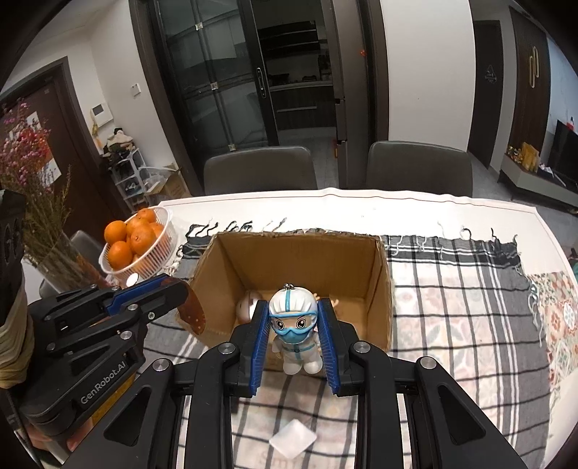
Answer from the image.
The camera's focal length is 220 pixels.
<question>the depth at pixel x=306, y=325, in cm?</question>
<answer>Estimated at 11 centimetres.</answer>
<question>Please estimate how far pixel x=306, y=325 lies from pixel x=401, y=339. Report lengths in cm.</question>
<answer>I get 27 centimetres.</answer>
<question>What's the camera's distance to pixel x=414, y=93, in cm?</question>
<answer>Estimated at 90 centimetres.</answer>
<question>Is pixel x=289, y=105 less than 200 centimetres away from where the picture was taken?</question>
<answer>No</answer>
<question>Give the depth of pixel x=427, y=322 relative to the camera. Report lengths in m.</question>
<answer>Approximately 0.31 metres.</answer>
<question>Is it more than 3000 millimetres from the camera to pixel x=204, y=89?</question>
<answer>No</answer>
